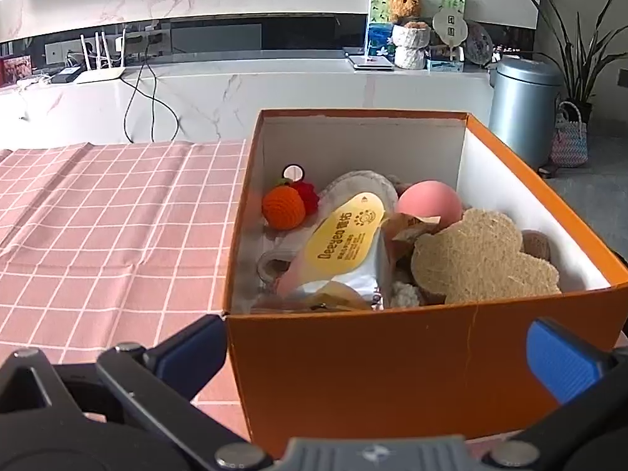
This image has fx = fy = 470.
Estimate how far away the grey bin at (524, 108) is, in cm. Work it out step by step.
Actual size ~ 23.5 cm
Edge pixels: (490, 108), (555, 117)
Size in pixels = sqrt((555 - 490)**2 + (117 - 108)**2) = 66 px
Distance = focal length * actual size / size in pixels = 470 * 23.5 / 66 = 167.3 cm
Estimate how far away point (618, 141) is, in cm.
212.6
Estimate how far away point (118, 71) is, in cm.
150.4
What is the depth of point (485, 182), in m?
0.429
